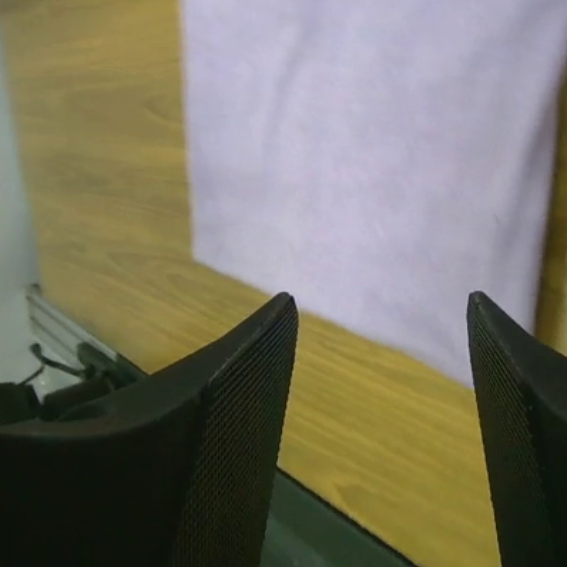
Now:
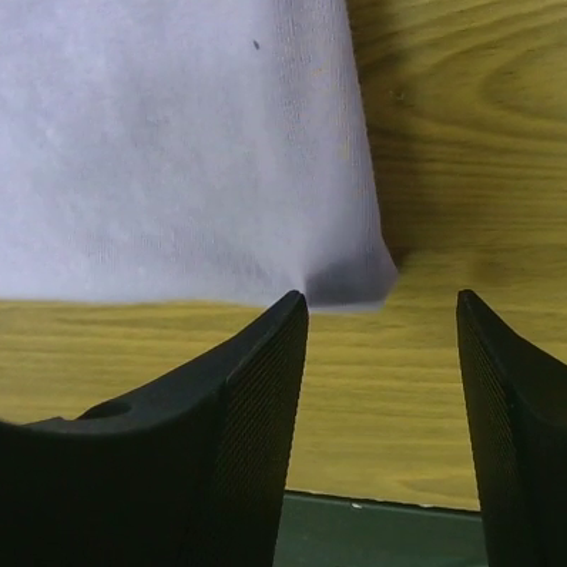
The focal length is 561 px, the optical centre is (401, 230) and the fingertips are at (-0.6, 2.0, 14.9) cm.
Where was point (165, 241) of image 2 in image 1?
[408, 309]
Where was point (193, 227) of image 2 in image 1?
[426, 306]
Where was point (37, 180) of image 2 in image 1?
[360, 252]
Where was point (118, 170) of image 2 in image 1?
[403, 261]
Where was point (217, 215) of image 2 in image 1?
[442, 303]
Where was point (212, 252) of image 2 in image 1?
[431, 325]
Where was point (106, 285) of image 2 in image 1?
[362, 323]
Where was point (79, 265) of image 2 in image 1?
[355, 306]
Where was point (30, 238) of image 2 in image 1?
[339, 281]
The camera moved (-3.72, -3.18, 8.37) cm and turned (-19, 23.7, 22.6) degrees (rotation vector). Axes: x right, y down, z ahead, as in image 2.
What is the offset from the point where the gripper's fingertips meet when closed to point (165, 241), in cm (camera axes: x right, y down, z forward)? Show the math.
Match in image 1: (408, 309)
Lens distortion: small
With the camera's turn undone = (408, 309) rotated by (19, -23.7, -22.6) degrees = (161, 162)
Shift in y = 162 − 241 = -79 px
Pixels from centre = 162 − 230 = -68 px
Depth = (focal length × move down − pixels from centre × move ahead) / shift = (561 × (-3.18) − (-68) × 8.37) / (-79) = (-1783.98 − (-569.16)) / (-79) = -1214.82 / (-79) = 15.4 cm
Right of the camera = (x − centre x) × depth / focal length = (165 − 401) × 15.4 / 561 = -6.5 cm
Down from the camera = (y − centre y) × depth / focal length = (241 − 230) × 15.4 / 561 = 0.3 cm
From the fingertips = (right, down, depth) − fingertips = (-6.5, 0.3, 15.4) − (-0.6, 2.0, 14.9) = (-5.9, -1.7, 0.5) cm
Between the fingers? no
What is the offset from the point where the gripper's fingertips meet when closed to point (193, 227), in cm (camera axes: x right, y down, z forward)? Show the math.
Match in image 1: (426, 306)
Lens distortion: small
With the camera's turn undone = (426, 306) rotated by (19, -23.7, -22.6) degrees = (179, 151)
Shift in y = 151 − 227 = -76 px
Pixels from centre = 151 − 230 = -79 px
Depth = (focal length × move down − pixels from centre × move ahead) / shift = (561 × (-3.18) − (-79) × 8.37) / (-76) = (-1783.98 − (-661.23)) / (-76) = -1122.75 / (-76) = 14.8 cm
Right of the camera = (x − centre x) × depth / focal length = (193 − 401) × 14.8 / 561 = -5.5 cm
Down from the camera = (y − centre y) × depth / focal length = (227 − 230) × 14.8 / 561 = -0.1 cm
From the fingertips = (right, down, depth) − fingertips = (-5.5, -0.1, 14.8) − (-0.6, 2.0, 14.9) = (-4.9, -2.1, -0.1) cm
Between the fingers? maybe
